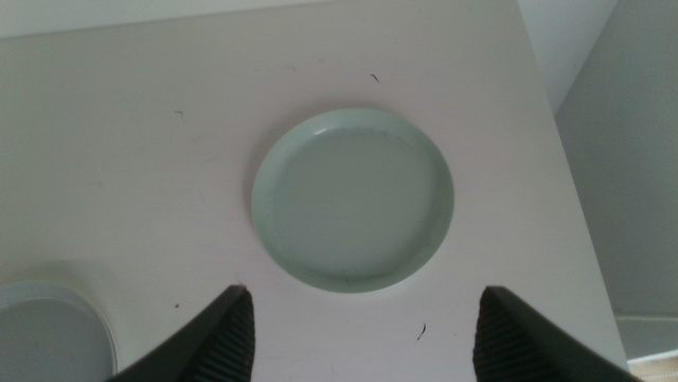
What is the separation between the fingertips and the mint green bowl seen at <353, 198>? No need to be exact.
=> 34cm
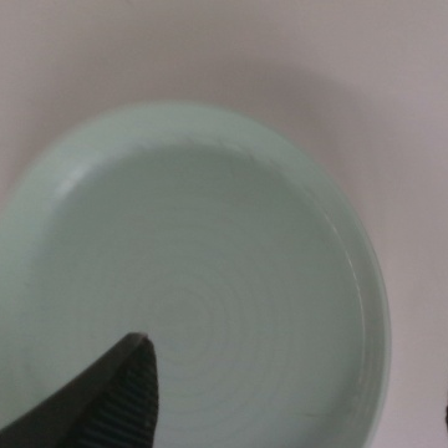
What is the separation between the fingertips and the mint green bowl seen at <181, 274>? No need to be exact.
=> 14cm
